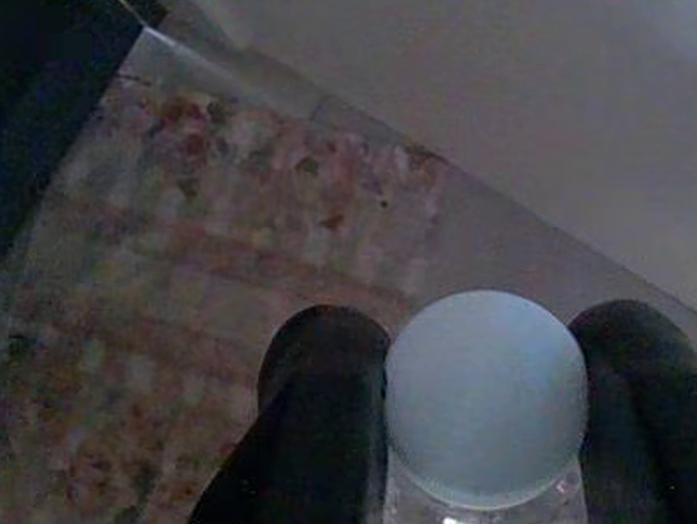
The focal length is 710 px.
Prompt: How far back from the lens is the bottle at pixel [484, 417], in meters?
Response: 0.082m

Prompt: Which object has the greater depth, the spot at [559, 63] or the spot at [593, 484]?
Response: The spot at [559, 63]

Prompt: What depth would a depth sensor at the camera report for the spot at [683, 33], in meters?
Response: 0.238m

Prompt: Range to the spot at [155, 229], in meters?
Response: 0.720m

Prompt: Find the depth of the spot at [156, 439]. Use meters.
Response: 0.694m

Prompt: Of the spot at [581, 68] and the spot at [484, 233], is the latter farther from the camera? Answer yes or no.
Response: Yes

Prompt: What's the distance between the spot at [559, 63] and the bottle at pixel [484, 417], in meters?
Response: 0.276m

